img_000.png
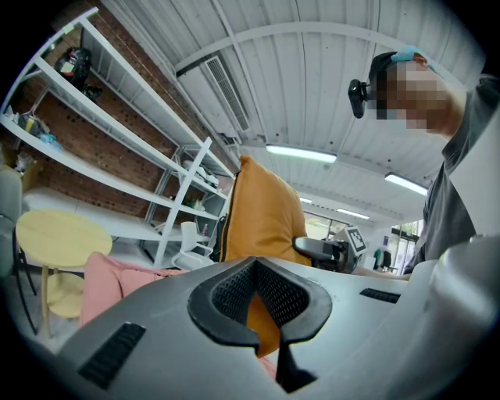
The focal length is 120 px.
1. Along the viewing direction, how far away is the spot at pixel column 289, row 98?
1.3 m.
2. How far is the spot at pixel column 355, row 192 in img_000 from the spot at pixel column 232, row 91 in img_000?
3.8 m.
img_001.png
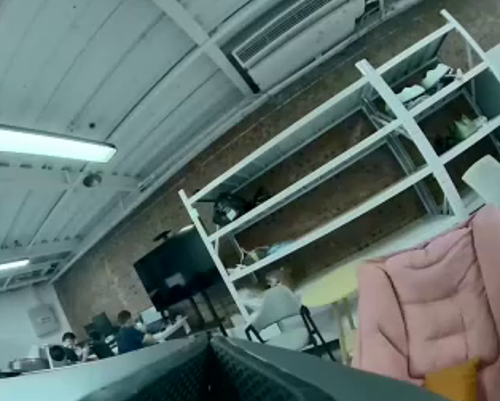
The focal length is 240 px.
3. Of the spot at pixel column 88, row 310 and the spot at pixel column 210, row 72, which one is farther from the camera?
The spot at pixel column 88, row 310.
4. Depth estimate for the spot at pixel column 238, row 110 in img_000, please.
1.5 m.
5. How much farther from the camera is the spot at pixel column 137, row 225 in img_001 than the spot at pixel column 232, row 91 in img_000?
2.0 m.
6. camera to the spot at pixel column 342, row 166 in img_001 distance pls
2.4 m.
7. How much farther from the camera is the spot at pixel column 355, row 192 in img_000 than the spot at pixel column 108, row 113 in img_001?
0.8 m.
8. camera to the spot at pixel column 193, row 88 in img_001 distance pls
2.4 m.
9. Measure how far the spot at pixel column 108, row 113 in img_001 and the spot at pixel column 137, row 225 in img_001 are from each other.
1.8 m.
